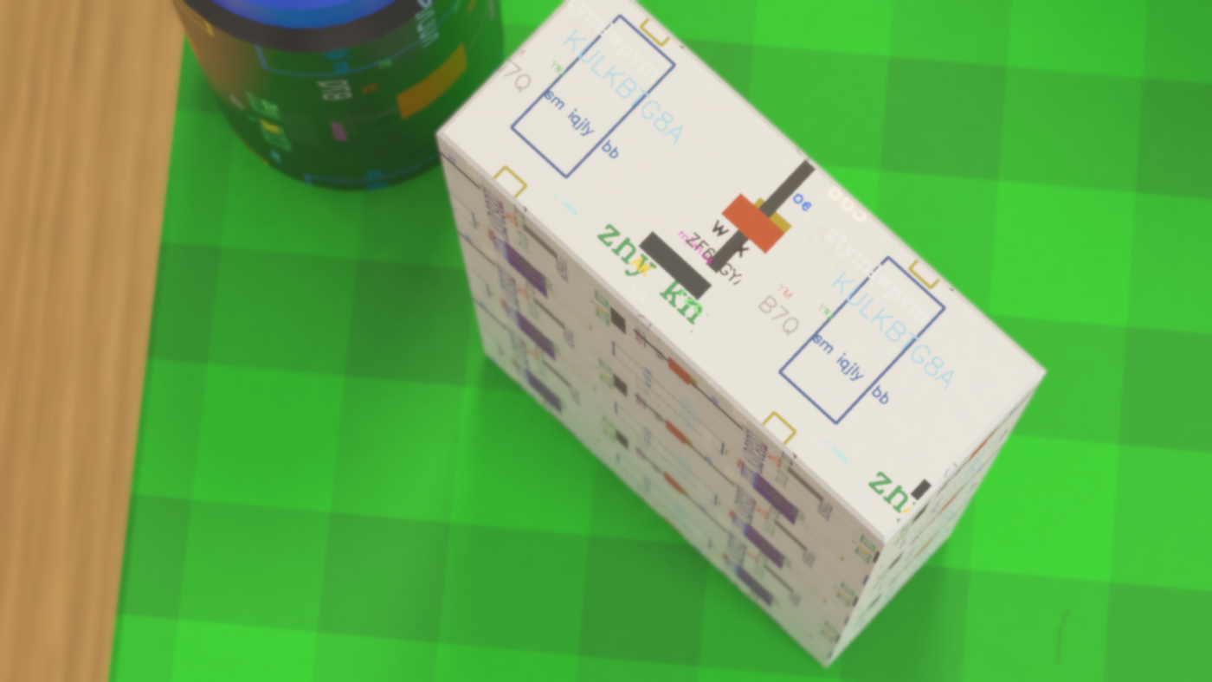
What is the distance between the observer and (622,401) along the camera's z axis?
0.63 meters

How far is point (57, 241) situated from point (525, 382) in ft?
2.90

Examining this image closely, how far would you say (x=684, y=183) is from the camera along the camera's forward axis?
0.55 metres

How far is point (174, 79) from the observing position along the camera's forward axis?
1583mm

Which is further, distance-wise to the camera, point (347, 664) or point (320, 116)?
point (347, 664)

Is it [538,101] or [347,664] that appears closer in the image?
[538,101]

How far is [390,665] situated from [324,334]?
0.223 ft

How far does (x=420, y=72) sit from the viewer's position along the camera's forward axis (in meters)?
0.66

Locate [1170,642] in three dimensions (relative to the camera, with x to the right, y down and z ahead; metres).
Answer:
(0.111, 0.059, 0.713)

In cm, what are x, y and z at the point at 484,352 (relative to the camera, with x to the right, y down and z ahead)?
(-2.4, 0.2, 72.6)

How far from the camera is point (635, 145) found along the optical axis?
0.55 meters

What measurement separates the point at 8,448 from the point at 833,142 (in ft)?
2.88

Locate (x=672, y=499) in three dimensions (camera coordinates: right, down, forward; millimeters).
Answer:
(13, 30, 686)

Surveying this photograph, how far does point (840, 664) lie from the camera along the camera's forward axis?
0.71 m

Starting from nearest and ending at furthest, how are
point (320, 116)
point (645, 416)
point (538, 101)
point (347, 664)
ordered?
point (538, 101) < point (645, 416) < point (320, 116) < point (347, 664)

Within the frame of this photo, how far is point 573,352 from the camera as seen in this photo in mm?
628

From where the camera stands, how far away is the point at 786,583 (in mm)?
657

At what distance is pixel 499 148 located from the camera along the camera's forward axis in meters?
0.55

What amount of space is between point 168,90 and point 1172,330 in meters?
0.92

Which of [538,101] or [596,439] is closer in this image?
[538,101]

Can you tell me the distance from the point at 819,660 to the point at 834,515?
0.16m

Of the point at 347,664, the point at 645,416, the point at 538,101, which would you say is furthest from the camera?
the point at 347,664
